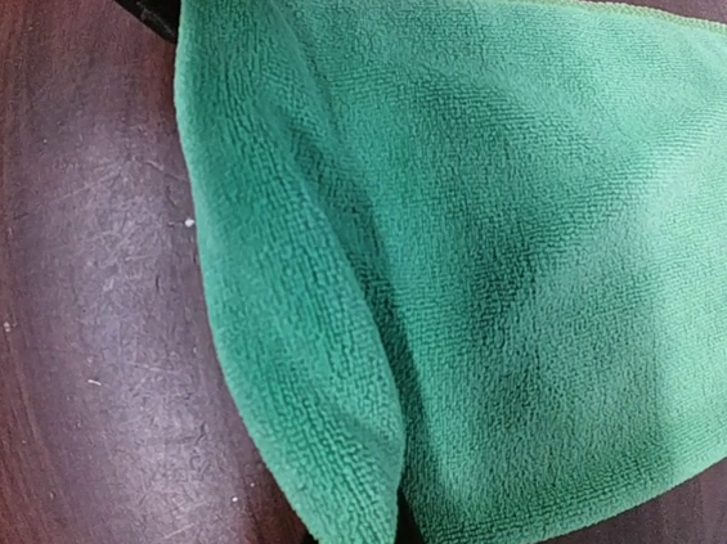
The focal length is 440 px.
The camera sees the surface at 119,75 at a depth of 0.11 m.
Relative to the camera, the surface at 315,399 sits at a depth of 0.07 m.
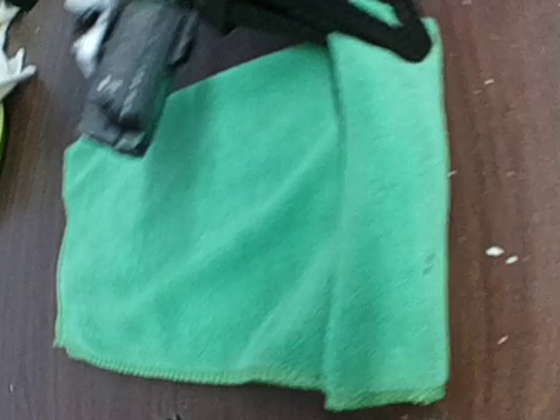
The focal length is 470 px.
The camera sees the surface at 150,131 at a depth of 0.15 m.
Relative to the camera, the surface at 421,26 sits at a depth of 0.17 m.
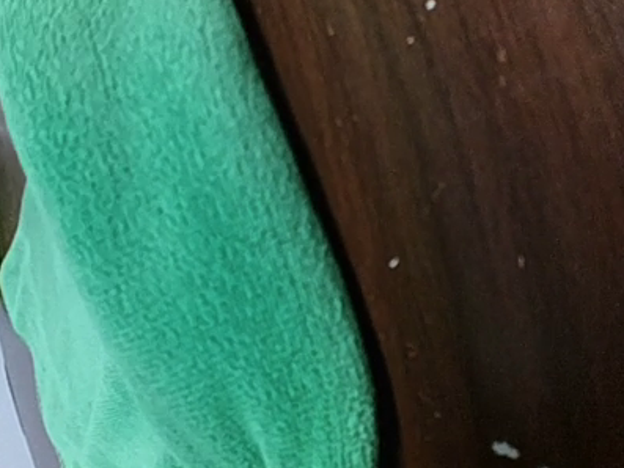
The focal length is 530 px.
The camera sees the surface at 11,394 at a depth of 0.50 m.
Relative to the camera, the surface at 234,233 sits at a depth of 0.08 m.
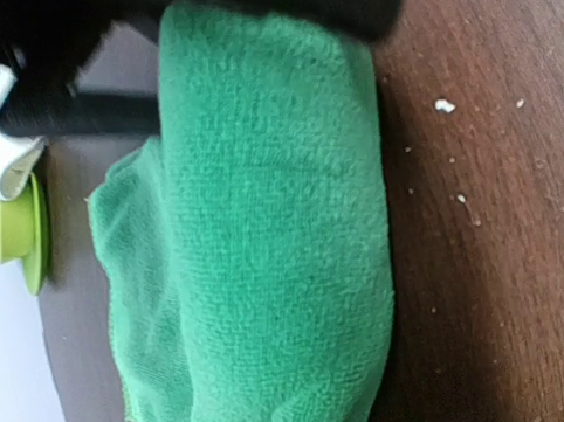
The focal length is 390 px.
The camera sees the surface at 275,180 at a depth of 0.07 m.
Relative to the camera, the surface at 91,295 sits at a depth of 0.28 m.
